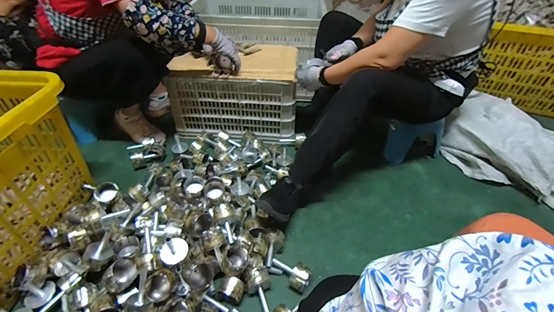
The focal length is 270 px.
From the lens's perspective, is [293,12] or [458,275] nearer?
[458,275]

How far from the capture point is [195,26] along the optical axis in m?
0.850

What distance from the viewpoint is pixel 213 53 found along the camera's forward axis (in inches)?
38.79

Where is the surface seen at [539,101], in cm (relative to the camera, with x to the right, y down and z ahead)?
(130.9, -27.2, 135.5)

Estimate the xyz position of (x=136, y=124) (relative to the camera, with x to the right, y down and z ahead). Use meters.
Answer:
(-0.572, -0.127, 1.103)

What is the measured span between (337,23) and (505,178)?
874 mm

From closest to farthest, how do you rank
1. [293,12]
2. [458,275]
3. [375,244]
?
[458,275], [375,244], [293,12]

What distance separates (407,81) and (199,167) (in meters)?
0.736

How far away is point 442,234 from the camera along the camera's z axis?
2.807 ft

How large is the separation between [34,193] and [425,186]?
1213mm

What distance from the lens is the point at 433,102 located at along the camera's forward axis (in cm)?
87.6

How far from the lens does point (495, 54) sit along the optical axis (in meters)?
1.288

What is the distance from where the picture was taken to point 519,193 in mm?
965

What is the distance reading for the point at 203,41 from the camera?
2.908ft

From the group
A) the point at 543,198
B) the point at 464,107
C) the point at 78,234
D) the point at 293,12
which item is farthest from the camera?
the point at 293,12

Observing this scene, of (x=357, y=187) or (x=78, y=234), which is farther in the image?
(x=357, y=187)

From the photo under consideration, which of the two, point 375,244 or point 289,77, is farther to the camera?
point 289,77

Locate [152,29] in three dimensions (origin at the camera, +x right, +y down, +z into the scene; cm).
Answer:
(-36.7, -37.2, 79.8)

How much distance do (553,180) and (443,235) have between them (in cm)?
43.8

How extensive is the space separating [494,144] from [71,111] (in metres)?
1.634

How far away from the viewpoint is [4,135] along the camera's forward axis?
576 millimetres

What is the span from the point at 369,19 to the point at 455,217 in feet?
2.434

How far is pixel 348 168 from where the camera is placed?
105.8 centimetres
